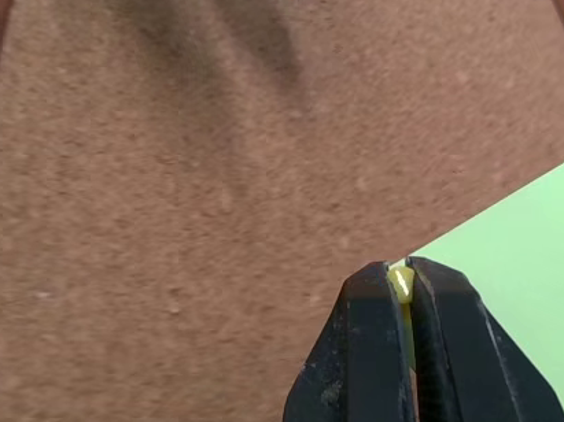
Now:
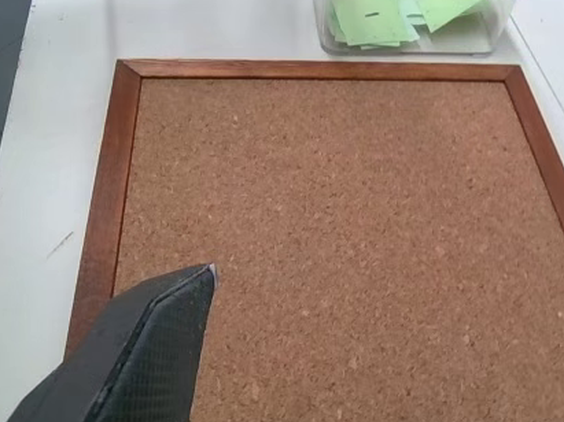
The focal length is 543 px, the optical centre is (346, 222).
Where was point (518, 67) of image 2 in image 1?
out of view
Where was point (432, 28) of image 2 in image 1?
out of view
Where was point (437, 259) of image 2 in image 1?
[458, 86]
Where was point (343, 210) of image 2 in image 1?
[343, 9]
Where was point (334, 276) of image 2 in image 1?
[333, 79]
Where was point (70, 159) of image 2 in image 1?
out of view
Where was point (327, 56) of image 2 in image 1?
out of view
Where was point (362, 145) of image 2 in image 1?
out of view
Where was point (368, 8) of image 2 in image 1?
out of view
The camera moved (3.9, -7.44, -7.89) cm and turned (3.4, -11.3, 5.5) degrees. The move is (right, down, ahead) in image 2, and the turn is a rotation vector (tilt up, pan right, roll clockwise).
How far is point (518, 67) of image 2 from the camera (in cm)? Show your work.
Same point in image 1: out of view, so can't triangulate
Depth ≈ 40.6 cm
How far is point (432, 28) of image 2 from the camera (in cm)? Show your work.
Same point in image 1: out of view, so can't triangulate
Depth ≈ 38.4 cm
